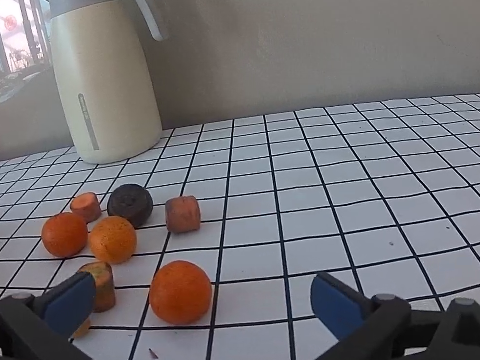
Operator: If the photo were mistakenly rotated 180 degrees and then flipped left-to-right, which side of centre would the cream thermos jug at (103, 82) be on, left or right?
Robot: left
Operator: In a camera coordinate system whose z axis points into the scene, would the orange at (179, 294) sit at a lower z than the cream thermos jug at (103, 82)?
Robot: yes
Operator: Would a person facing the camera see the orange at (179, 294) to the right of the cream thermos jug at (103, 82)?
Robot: no
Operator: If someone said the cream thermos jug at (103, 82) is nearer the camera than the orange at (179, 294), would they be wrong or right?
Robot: wrong
